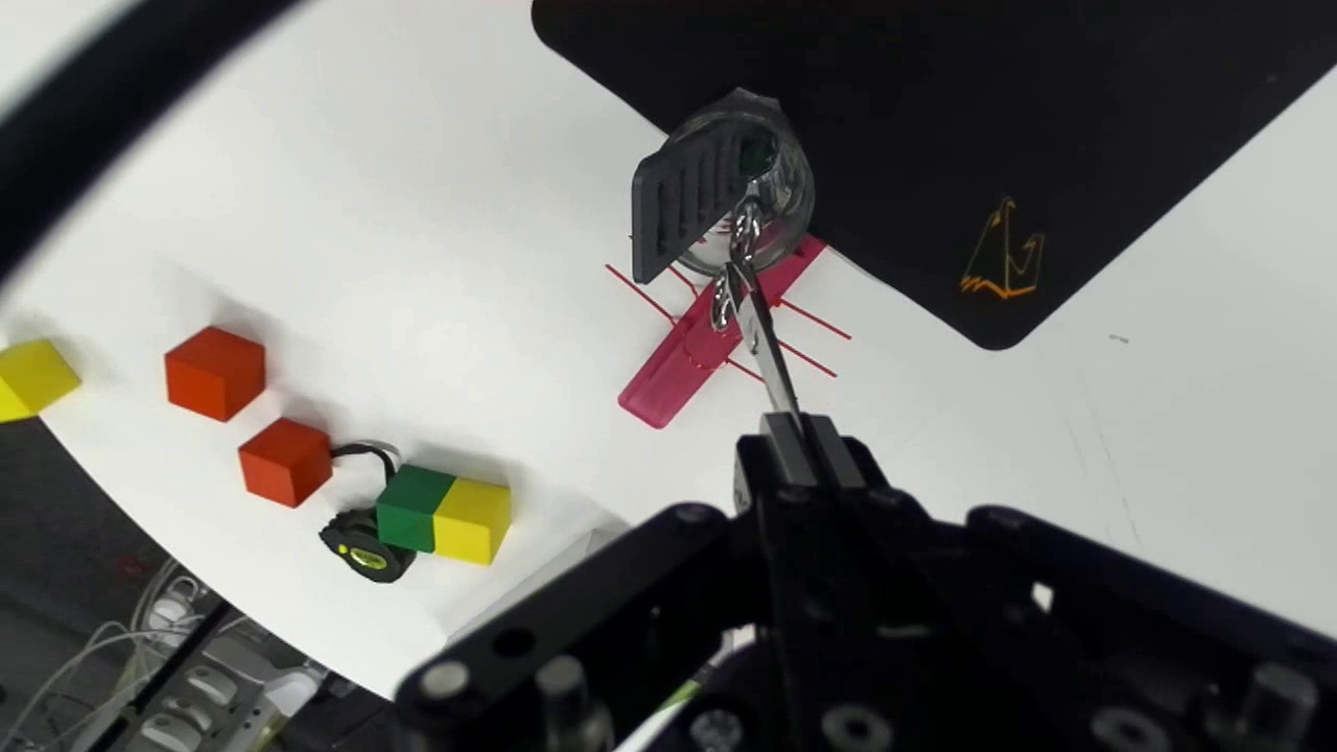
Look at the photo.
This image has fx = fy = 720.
i wonder if the green cube @ 411,497 is wider than 82 mm
no
Quick one: is the yellow cube @ 471,518 under 200 mm wide?
yes
